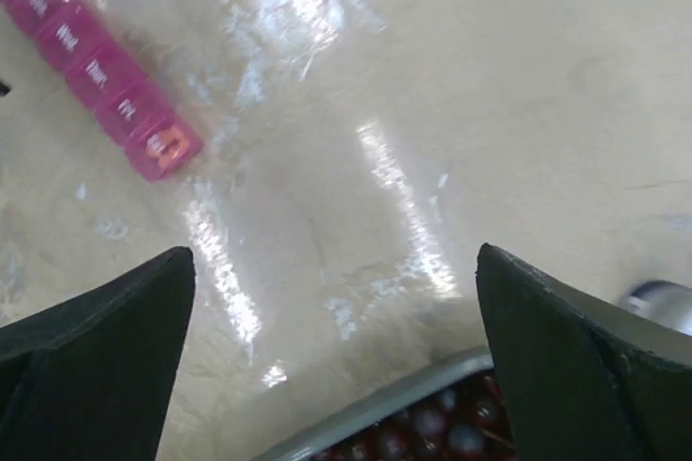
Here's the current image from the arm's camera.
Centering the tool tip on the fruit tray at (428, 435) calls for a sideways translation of 5.1 centimetres right.
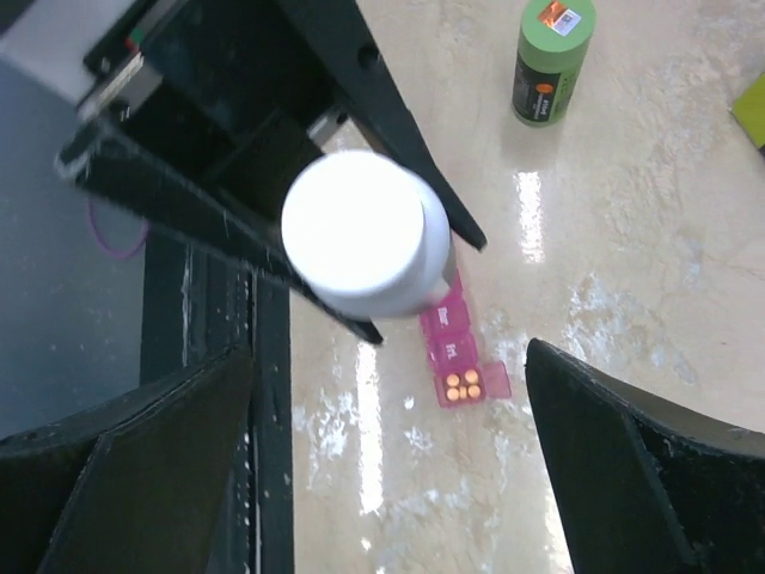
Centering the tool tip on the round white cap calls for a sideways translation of 0.9 centimetres left.
